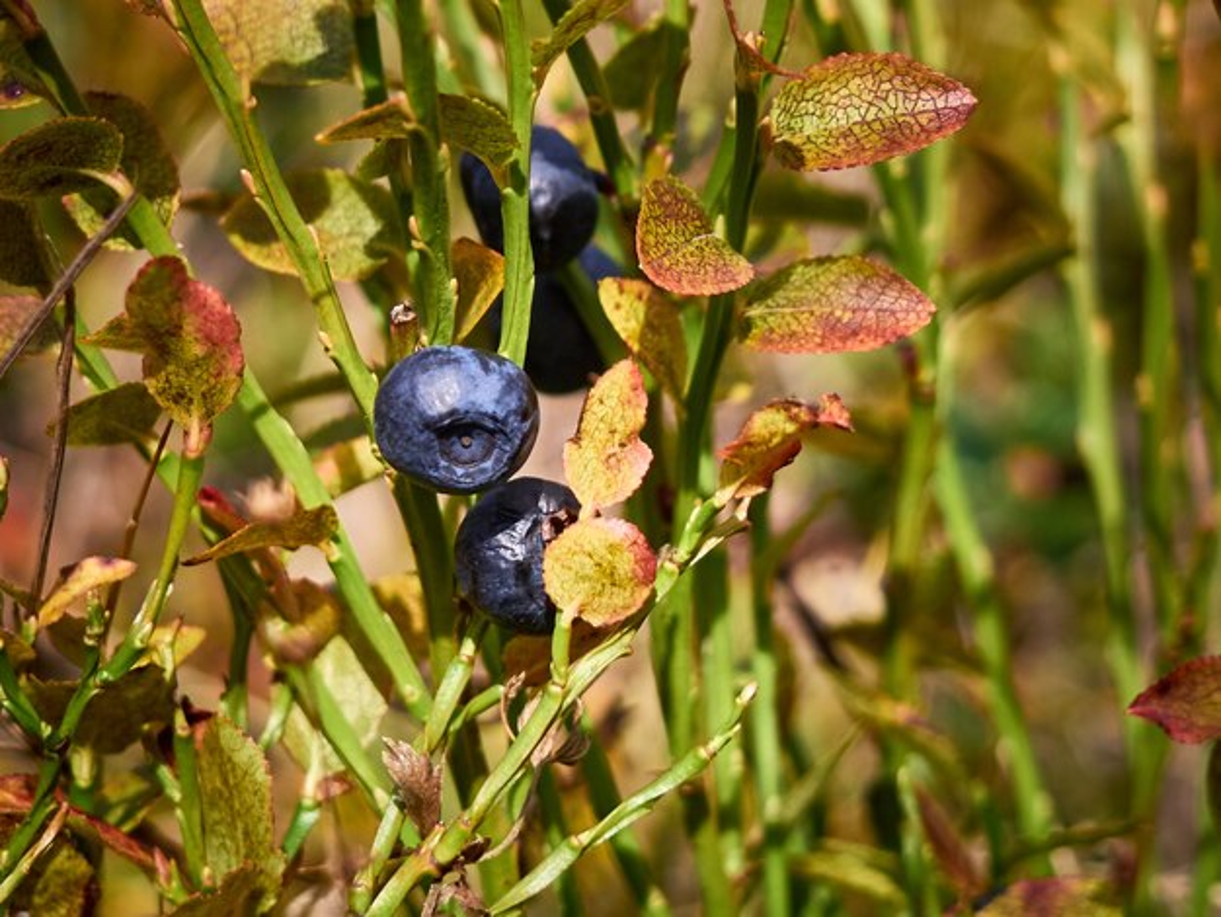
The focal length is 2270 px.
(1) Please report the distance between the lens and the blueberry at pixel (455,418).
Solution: 11.5 centimeters
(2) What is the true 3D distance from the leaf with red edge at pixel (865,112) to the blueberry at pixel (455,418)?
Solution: 2.8 centimeters
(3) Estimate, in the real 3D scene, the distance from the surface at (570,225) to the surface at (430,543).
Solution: 2.2 centimeters
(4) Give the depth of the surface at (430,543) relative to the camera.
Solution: 12.8 centimeters
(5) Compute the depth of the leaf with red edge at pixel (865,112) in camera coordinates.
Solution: 12.3 centimeters
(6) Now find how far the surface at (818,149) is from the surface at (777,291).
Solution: 1.0 centimeters
